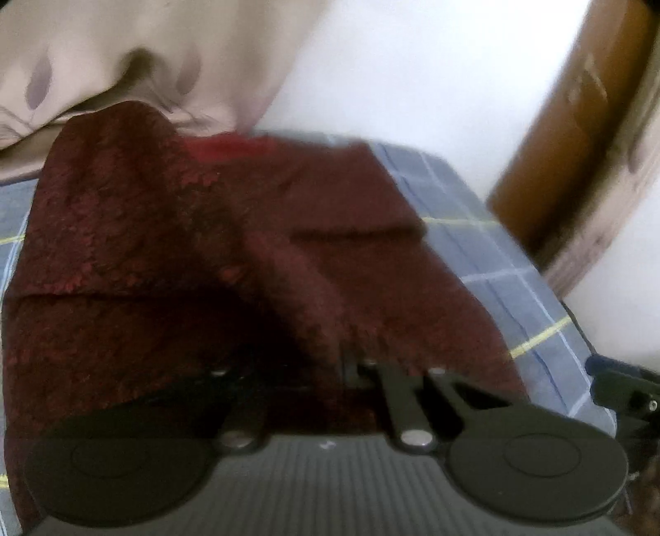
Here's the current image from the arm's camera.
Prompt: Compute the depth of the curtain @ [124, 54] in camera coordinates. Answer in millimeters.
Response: Approximately 233mm.

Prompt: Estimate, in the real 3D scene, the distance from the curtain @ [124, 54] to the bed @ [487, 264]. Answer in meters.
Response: I get 0.544m.

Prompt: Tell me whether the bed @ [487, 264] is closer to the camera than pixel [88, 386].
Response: no

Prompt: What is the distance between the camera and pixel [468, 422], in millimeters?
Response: I'd estimate 61mm.

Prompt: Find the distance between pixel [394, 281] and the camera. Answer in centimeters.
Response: Looks like 26.7cm.

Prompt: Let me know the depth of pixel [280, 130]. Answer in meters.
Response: 0.448m from the camera.

